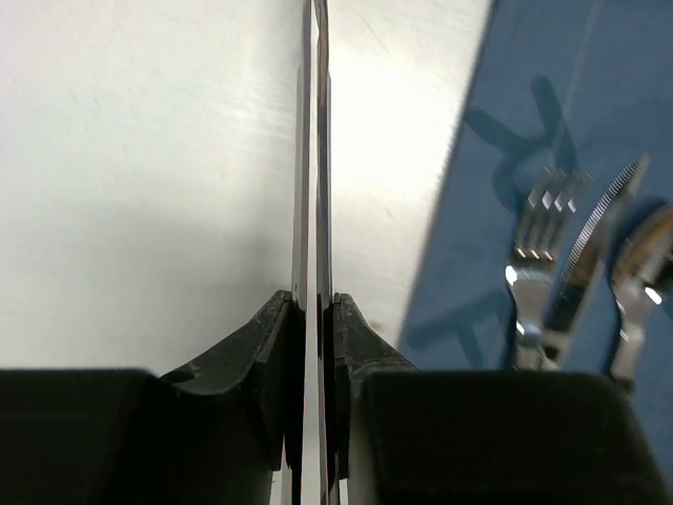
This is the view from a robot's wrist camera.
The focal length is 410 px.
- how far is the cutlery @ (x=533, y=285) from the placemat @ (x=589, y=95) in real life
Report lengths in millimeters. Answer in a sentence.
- A string stretched from the placemat @ (x=589, y=95) to the cutlery @ (x=533, y=285) would measure 95 millimeters.
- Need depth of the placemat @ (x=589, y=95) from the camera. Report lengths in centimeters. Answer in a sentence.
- The z-distance from the camera to the placemat @ (x=589, y=95) is 19.5 centimeters.
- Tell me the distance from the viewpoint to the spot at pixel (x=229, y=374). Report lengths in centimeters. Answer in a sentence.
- Seen from the camera, the spot at pixel (x=229, y=374) lies at a depth of 7.7 centimeters.
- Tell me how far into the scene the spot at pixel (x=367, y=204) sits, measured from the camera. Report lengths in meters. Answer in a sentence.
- The camera sees the spot at pixel (x=367, y=204) at a depth of 0.197 meters.
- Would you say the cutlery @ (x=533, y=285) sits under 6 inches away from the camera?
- no
